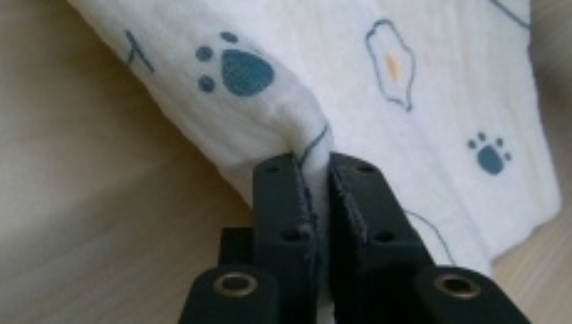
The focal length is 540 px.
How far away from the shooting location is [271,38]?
0.458 feet

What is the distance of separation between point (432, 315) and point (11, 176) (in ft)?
0.33

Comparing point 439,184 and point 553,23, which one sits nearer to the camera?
point 439,184

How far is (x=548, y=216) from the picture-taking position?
204 millimetres

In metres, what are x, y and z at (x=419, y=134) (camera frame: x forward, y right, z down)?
(0.171, 0.042, -0.009)

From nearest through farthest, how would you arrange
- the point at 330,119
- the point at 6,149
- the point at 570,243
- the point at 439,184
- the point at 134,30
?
the point at 134,30 → the point at 6,149 → the point at 330,119 → the point at 439,184 → the point at 570,243

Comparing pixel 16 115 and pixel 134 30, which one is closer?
pixel 134 30

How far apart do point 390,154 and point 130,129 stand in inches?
2.97

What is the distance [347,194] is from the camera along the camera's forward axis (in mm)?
93

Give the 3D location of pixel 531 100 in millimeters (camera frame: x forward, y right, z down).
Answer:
(202, 91, -23)

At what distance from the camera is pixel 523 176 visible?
0.20 m

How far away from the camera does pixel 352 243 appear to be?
0.263 ft

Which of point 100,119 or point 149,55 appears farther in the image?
point 100,119

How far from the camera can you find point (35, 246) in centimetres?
11.7

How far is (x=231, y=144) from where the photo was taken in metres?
0.11

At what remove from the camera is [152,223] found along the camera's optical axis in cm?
13.3

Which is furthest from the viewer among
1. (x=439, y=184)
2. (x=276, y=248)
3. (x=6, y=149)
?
(x=439, y=184)

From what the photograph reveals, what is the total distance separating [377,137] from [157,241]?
0.07 m

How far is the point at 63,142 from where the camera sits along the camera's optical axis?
0.13m

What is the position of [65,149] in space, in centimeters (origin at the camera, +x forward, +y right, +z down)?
(13.0, -5.4, -0.3)

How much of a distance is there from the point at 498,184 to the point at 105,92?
5.26 inches
